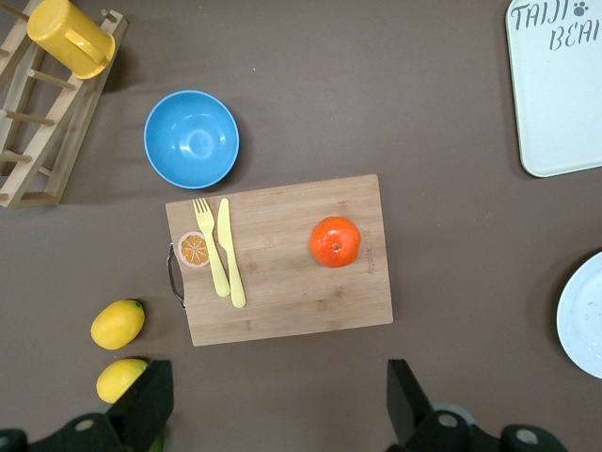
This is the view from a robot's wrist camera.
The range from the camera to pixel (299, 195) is 56 cm.
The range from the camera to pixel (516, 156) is 55 cm.
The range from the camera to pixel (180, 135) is 54 cm.
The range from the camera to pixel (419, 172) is 56 cm.
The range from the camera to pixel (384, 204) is 57 cm.
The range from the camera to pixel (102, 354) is 62 cm.
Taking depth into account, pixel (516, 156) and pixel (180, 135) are 51 cm apart.
